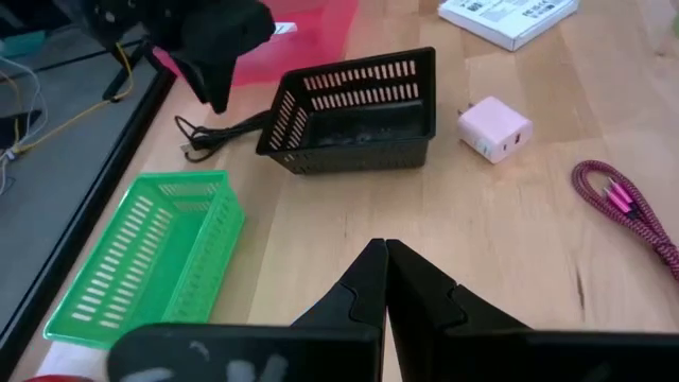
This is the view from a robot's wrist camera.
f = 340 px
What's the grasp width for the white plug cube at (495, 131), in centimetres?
5.0 cm.
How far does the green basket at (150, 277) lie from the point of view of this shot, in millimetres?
329 mm.
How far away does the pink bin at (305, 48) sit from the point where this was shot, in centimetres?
39.6 cm.
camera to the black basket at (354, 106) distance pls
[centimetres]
36.7 cm.
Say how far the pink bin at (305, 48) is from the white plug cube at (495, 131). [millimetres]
238 mm.
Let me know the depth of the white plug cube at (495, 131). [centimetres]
27.2 cm.
